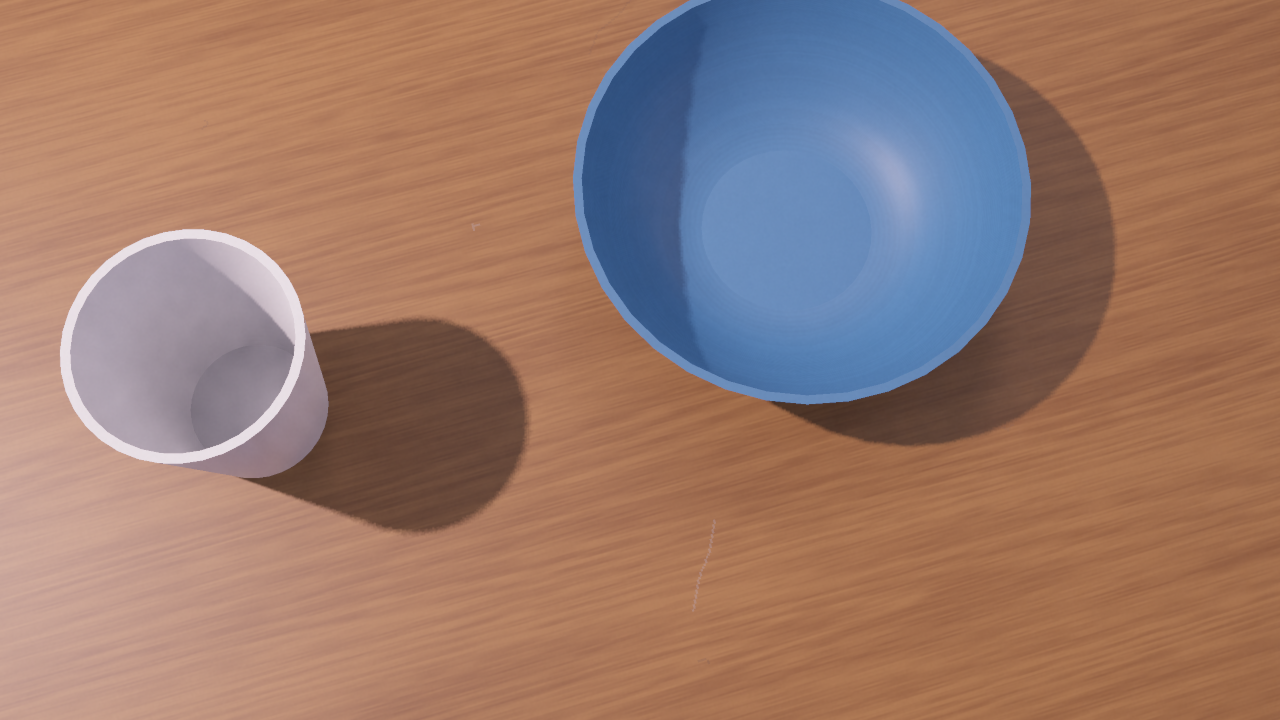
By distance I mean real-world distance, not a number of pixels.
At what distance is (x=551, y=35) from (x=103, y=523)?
0.809ft

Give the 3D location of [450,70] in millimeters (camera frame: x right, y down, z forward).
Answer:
(-74, -112, 529)

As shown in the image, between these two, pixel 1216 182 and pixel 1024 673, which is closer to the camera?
pixel 1024 673

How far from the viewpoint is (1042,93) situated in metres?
0.529

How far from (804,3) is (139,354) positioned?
0.856 feet

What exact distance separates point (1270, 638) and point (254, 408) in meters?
0.367

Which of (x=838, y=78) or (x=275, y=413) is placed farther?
(x=838, y=78)

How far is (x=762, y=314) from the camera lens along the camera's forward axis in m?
0.500

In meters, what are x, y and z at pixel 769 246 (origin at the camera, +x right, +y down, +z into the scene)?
(0.048, -0.042, 0.507)

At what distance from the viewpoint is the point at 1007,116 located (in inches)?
18.54

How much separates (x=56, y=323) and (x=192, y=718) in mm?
153

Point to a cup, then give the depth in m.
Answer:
(195, 357), 0.482 m

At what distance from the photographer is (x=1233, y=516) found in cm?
48.6

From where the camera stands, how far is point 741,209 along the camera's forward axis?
511 mm

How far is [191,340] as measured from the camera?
0.474 meters

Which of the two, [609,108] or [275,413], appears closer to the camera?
[275,413]

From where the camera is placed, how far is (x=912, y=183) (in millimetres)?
507

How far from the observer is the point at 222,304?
0.462 meters
